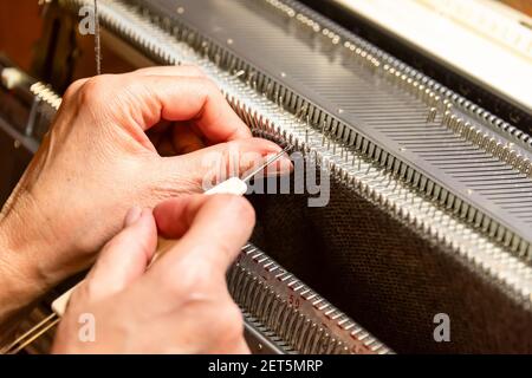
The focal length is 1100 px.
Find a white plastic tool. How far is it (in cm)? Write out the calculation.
Location: (220, 188)
Edge pixels: (52, 308), (289, 148)
Size in the image = √((289 - 52)² + (308 - 148)²) = 286 px
Actual size ≈ 13.0 cm
Depth = focal length × actual size / size in the image = 1100 × 13.0 / 286 = 50.0 cm
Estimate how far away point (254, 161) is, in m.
0.524
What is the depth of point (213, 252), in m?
0.446
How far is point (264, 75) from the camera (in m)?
0.575
